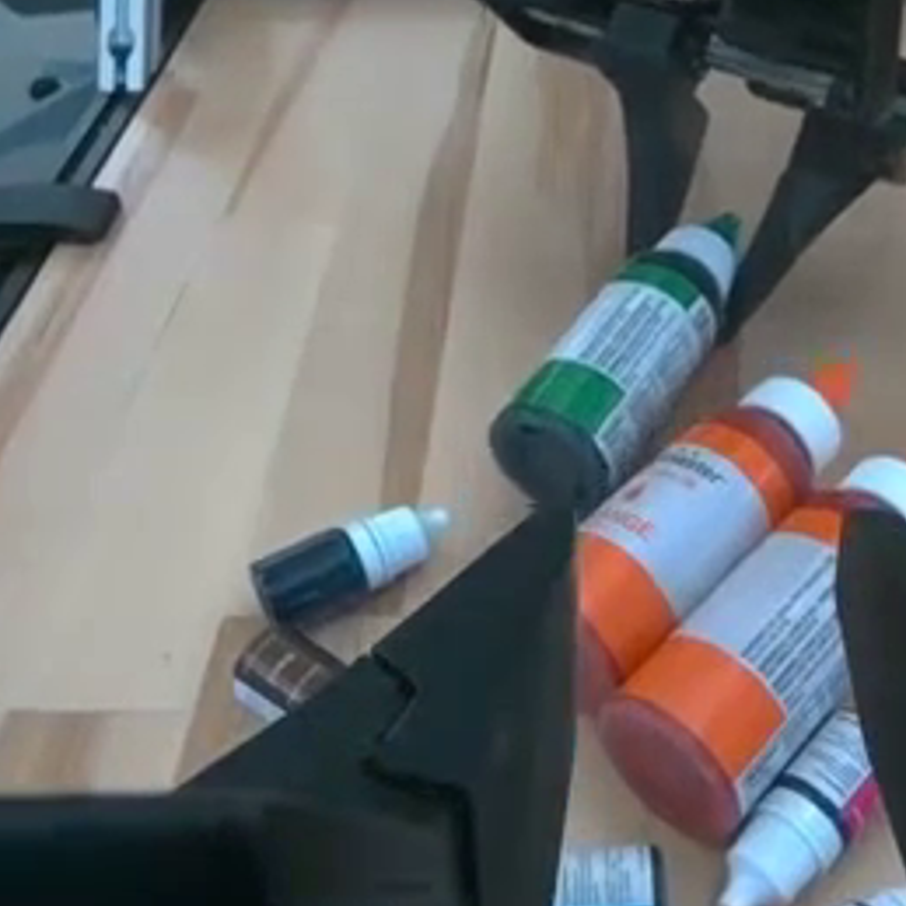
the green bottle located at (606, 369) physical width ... 3.6 centimetres
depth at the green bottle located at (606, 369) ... 29.3 centimetres
